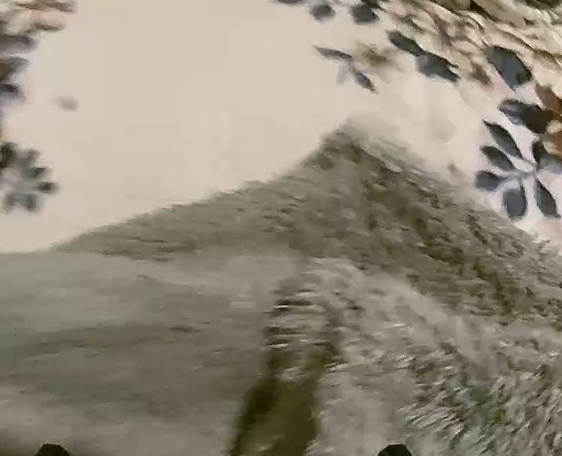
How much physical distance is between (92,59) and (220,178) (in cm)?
11.8

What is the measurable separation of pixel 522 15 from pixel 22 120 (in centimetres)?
42.0

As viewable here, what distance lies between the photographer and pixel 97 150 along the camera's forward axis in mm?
216

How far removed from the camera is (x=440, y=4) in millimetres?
330

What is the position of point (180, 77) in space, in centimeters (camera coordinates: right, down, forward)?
(-5.4, -8.8, 24.3)

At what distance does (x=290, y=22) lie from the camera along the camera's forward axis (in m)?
0.28

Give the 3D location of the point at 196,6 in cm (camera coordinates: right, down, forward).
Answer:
(-5.0, -15.4, 27.5)

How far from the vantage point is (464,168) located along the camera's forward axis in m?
0.25

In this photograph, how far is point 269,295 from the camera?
0.553ft

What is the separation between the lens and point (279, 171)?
0.23 meters

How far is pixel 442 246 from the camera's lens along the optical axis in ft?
0.62

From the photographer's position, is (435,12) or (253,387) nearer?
(253,387)

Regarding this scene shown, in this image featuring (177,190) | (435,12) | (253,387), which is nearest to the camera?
(253,387)

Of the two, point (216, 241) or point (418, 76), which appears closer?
point (216, 241)

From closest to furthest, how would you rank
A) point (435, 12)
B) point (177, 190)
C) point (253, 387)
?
point (253, 387), point (177, 190), point (435, 12)

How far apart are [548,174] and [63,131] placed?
0.981 feet

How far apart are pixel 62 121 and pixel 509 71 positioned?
314mm

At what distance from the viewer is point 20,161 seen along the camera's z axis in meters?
0.21

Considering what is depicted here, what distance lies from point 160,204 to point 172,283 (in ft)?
0.18

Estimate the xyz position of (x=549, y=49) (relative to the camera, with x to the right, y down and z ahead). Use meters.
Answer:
(0.251, -0.179, 0.339)

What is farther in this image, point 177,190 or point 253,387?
point 177,190

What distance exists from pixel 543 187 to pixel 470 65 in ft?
0.34

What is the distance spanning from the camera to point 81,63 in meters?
0.24
